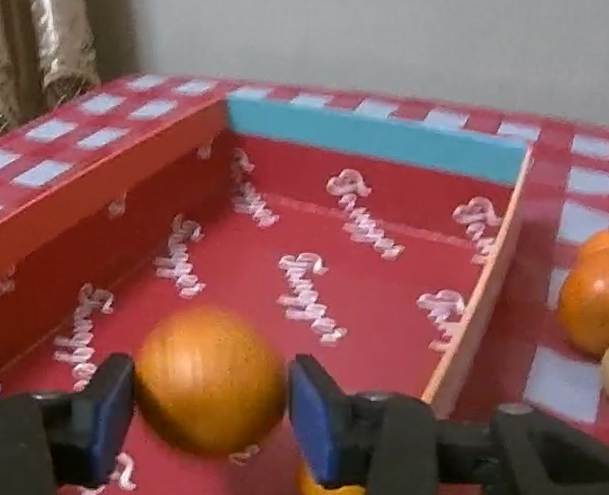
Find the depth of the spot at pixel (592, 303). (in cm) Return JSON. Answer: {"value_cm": 22.0}
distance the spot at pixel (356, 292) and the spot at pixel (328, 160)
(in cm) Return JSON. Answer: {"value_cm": 8.1}
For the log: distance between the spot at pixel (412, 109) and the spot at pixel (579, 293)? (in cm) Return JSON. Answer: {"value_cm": 28.2}
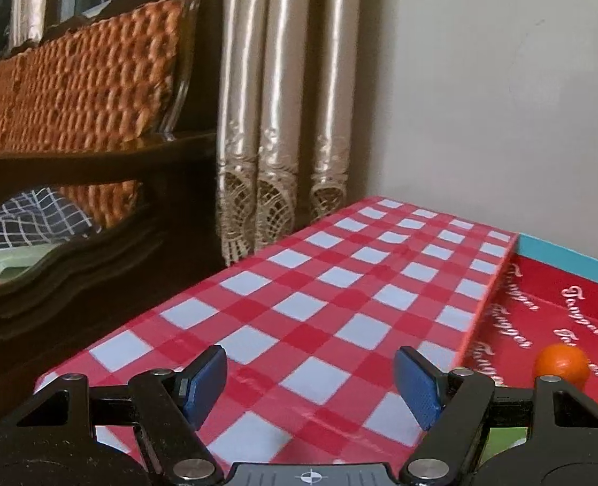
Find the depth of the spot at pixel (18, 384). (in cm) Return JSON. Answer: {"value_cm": 45.0}
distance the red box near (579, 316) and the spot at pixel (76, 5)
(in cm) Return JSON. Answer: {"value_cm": 197.6}
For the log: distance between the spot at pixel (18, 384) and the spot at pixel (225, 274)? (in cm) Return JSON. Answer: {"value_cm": 39.8}
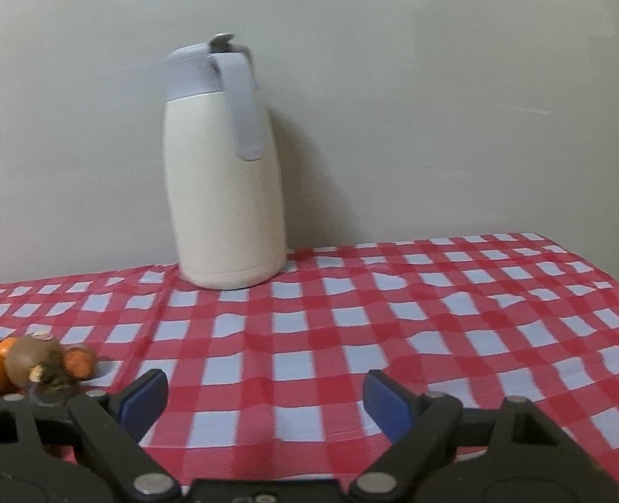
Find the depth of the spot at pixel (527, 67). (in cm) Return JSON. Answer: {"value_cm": 47.4}
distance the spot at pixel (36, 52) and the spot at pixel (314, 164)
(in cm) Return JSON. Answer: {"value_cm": 45.3}
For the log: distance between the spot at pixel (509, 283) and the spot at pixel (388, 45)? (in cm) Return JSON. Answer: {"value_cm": 33.9}
